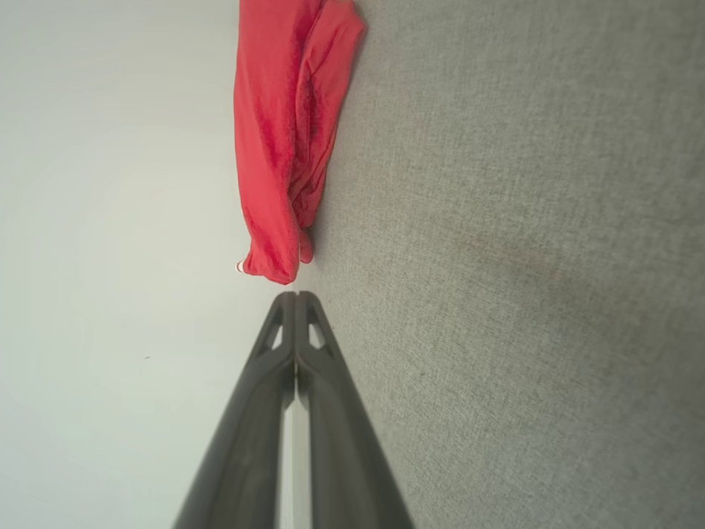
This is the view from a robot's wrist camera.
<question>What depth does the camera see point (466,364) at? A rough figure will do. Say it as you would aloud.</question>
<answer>one hundred sixty-nine millimetres</answer>
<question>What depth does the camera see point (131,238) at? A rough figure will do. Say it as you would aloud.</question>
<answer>five hundred twenty-four millimetres</answer>
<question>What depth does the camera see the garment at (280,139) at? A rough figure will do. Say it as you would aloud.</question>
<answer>two hundred fifty-three millimetres</answer>
